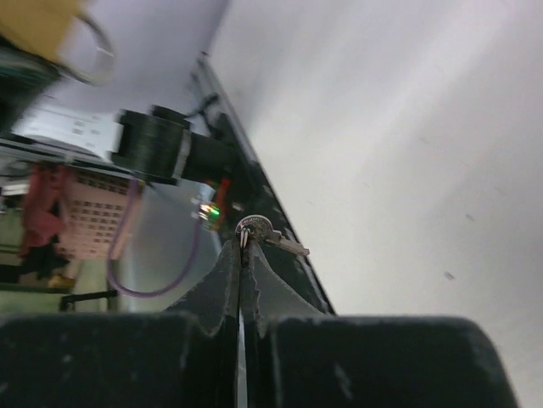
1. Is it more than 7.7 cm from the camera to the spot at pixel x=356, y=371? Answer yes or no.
no
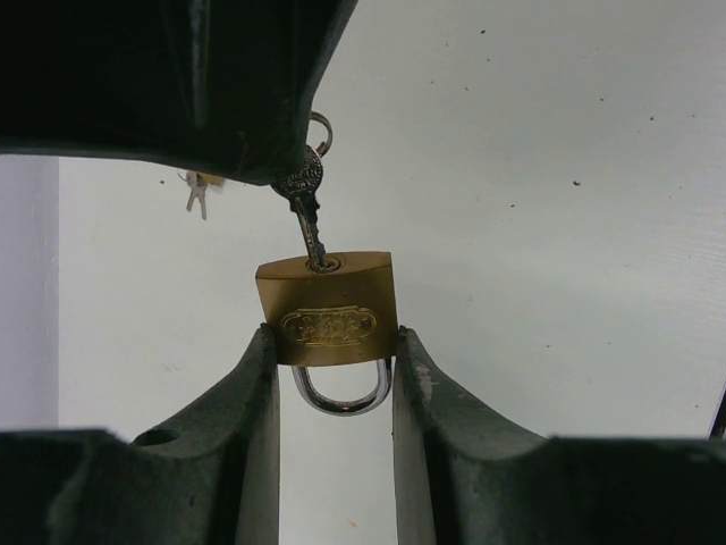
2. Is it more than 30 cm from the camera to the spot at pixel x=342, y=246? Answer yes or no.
yes
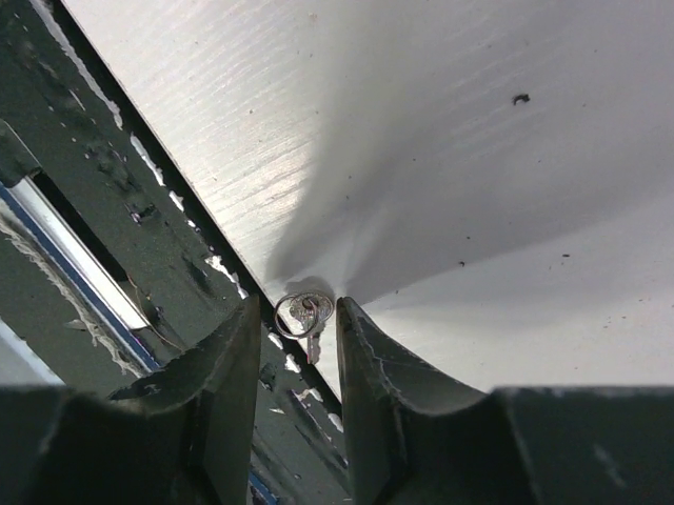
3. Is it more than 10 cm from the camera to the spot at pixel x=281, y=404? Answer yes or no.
yes
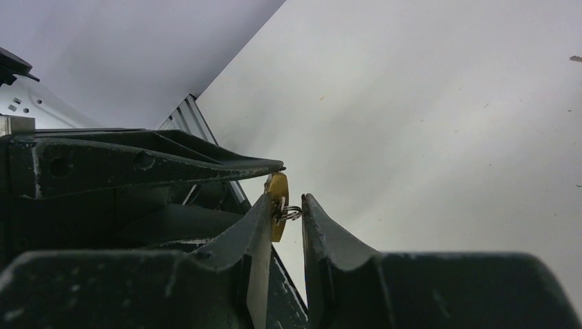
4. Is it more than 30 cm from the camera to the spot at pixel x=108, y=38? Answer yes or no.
yes
